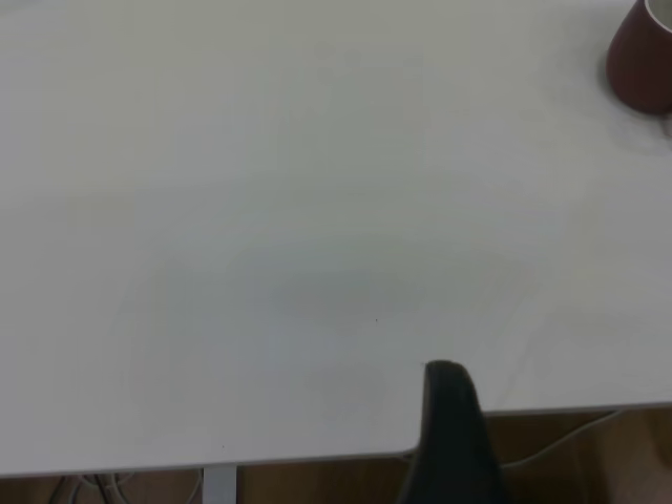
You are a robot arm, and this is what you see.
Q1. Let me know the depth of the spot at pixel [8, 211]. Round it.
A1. 53 cm.

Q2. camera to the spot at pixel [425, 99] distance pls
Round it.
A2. 57 cm.

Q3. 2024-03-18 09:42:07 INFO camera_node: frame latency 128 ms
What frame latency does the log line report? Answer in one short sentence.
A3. The log line reports a frame latency of 128 ms.

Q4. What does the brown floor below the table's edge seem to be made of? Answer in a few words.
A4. Wood or a wood-look material

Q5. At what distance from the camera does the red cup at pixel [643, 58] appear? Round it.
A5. 52 cm.

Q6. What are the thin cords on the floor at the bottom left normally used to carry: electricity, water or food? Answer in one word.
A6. Electricity

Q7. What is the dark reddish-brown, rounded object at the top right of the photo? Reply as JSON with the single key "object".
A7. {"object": "cup"}

